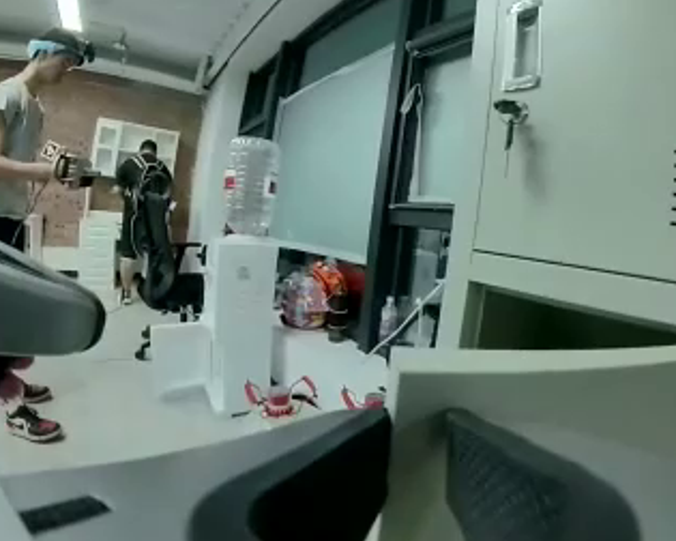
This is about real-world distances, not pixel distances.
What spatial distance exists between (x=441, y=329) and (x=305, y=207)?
2.000 meters

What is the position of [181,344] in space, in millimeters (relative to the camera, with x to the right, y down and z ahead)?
(-785, 366, 1592)

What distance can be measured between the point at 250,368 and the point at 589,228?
1535 millimetres

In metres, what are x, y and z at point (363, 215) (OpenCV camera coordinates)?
(0.131, -0.288, 1.689)

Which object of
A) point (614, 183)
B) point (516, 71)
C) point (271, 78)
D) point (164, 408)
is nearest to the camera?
point (614, 183)

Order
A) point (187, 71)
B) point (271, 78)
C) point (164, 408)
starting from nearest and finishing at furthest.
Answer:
point (164, 408) < point (271, 78) < point (187, 71)

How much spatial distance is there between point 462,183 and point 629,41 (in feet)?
0.678

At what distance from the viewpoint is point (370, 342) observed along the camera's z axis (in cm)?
148.9

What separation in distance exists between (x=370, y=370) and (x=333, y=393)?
0.180 m

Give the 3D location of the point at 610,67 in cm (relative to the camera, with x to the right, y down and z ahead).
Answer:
(21.5, -16.9, 17.4)

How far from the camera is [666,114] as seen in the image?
0.143 meters

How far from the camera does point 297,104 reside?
2.449 m

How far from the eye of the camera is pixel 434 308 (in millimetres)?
848

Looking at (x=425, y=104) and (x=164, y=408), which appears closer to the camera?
(x=425, y=104)

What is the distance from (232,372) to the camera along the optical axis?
58.64 inches

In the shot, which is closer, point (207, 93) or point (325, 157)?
point (325, 157)

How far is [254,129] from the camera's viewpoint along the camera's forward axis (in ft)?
10.163

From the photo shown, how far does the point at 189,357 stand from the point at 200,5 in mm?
3105

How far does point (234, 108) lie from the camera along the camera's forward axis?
3.445 meters

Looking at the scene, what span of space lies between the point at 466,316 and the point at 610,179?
187 millimetres

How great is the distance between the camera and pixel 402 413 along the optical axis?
0.106 m

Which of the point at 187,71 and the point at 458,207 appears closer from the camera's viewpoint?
the point at 458,207

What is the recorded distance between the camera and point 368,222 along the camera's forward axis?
5.444ft
